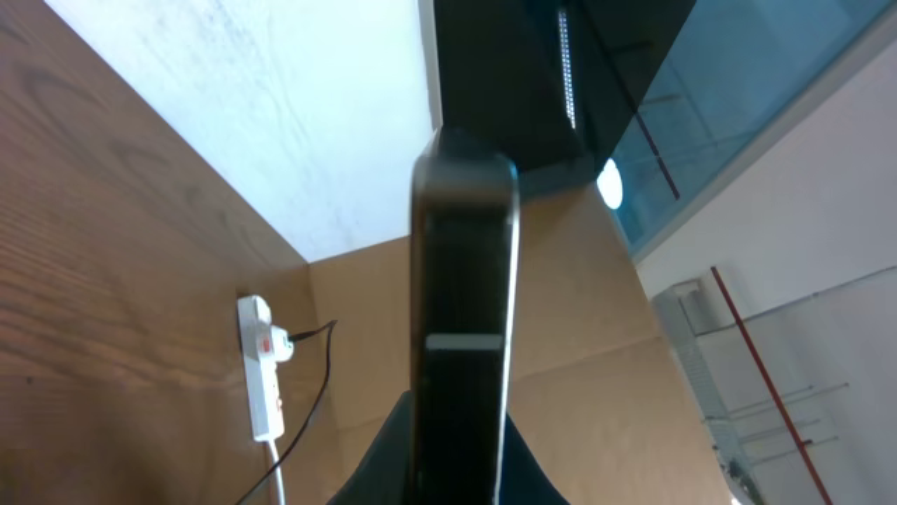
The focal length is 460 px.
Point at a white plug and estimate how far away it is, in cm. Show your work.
Location: (266, 342)
Edges: (261, 297), (278, 435)
Span in the image = sqrt((278 - 261)^2 + (435 - 297)^2) = 139 px
Actual span ≈ 20.2 cm
Depth = focal length * actual span / span in the image = 460 * 20.2 / 139 = 66.8 cm
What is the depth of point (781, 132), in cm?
130.3
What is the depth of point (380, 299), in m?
1.132
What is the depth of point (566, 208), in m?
1.149
